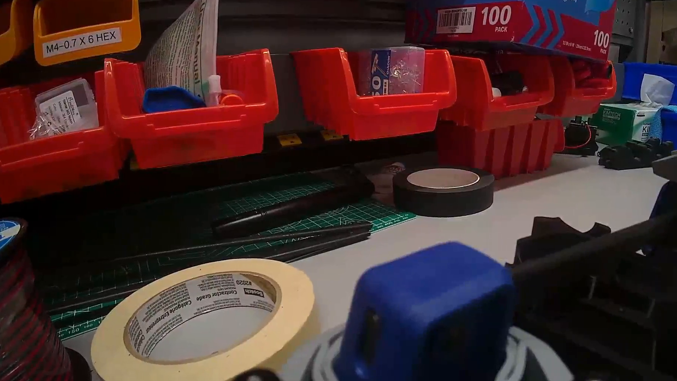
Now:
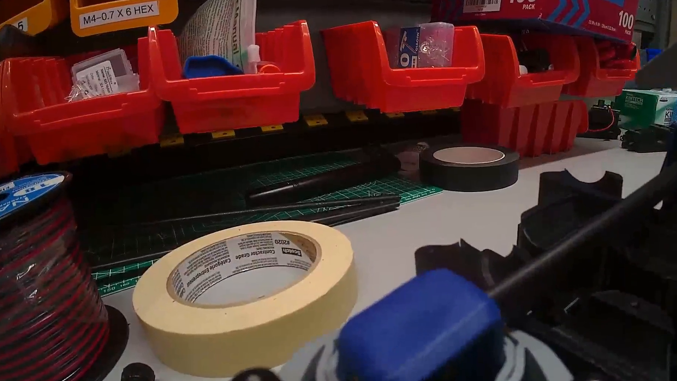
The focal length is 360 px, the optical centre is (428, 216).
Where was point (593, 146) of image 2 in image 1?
[570, 163]
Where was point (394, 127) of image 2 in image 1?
[370, 145]
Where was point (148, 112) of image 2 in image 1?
[105, 150]
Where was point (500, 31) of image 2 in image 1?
[474, 52]
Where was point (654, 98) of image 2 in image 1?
[631, 113]
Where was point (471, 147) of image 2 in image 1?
[446, 169]
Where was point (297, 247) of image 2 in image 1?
[258, 288]
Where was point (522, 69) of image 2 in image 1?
[495, 92]
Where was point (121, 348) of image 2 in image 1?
out of view
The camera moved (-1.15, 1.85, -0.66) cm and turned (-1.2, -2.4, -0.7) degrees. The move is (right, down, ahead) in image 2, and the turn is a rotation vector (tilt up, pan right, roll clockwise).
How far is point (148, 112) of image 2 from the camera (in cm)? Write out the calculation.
Match in image 1: (105, 150)
Lens distortion: too large to triangulate
Depth ≈ 19.9 cm
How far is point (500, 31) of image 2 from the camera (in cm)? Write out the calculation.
Match in image 1: (474, 52)
Lens distortion: too large to triangulate
Depth ≈ 40.0 cm
